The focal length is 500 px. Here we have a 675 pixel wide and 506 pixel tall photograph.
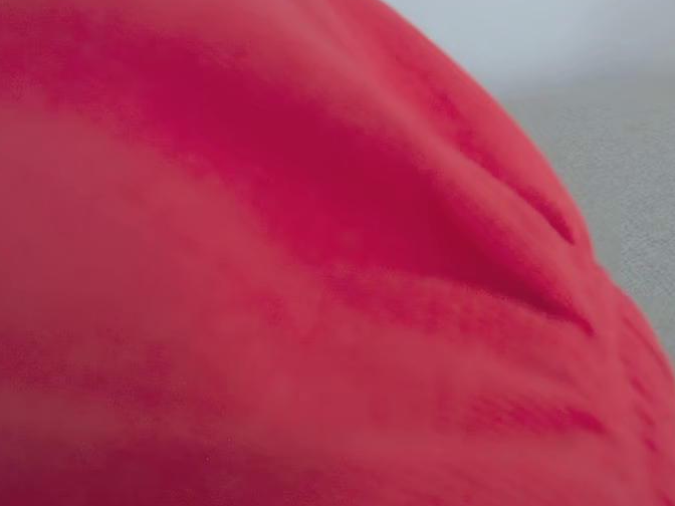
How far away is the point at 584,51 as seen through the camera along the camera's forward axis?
612 millimetres

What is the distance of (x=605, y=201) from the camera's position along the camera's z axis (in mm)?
308

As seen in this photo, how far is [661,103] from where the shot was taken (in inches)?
16.01

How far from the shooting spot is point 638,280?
265 mm

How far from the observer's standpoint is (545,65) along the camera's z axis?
1.905 feet
